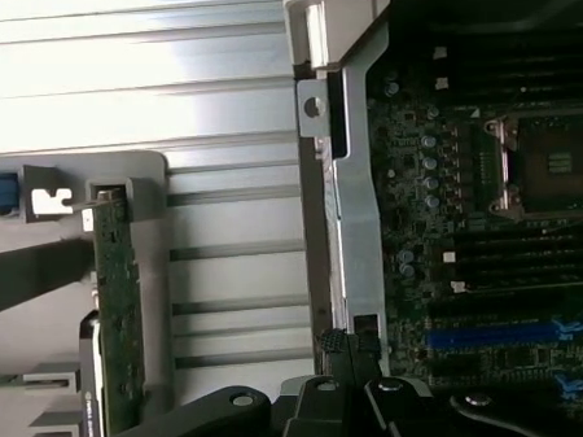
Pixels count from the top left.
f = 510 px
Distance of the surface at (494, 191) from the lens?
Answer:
34.5 centimeters or so.
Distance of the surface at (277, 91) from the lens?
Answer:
36.4 centimeters or so.
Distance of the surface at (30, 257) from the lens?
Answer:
31.0 centimeters or so.
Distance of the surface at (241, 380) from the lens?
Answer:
38.0 centimeters or so.
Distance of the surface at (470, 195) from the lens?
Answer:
34.3 centimeters or so.
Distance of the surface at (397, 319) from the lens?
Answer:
35.6 centimeters or so.
